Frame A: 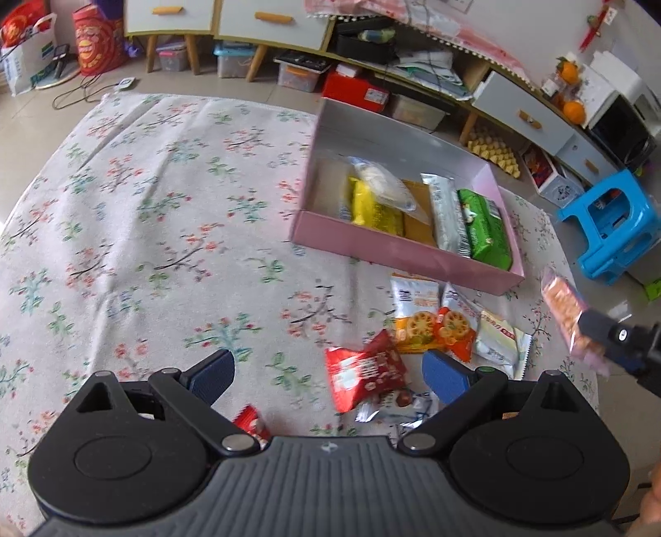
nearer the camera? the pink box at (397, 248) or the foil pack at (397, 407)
The foil pack
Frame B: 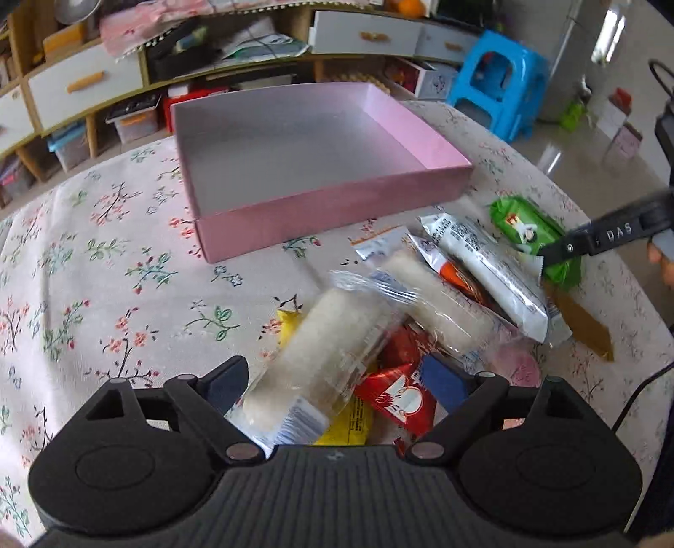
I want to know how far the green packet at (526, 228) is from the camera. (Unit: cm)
24.9 centimeters
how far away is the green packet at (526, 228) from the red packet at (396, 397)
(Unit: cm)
21.0 centimeters
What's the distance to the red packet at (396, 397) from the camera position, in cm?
14.6 centimeters
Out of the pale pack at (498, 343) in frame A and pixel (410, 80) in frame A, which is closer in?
The pale pack at (498, 343) in frame A
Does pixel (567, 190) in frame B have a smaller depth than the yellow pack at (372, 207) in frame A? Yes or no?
No
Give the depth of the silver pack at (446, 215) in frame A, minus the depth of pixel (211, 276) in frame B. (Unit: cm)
10.3 centimeters
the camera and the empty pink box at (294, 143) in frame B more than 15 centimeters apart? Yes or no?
Yes
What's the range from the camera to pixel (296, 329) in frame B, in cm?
15.3 centimeters
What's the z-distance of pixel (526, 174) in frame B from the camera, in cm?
35.1 centimeters
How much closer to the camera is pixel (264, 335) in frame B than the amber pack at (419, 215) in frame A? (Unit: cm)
7.0 centimeters
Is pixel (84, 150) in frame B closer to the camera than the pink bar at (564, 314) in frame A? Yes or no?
No
